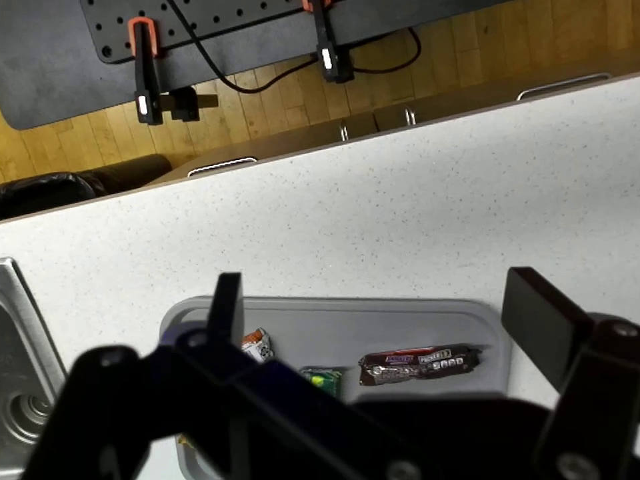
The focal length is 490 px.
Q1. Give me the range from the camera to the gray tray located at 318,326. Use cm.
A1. 59

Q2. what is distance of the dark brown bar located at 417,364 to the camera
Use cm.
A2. 57

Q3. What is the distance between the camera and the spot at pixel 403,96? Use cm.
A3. 134

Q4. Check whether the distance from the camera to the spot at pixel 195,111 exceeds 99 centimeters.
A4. no

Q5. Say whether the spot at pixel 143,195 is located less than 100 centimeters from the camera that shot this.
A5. yes

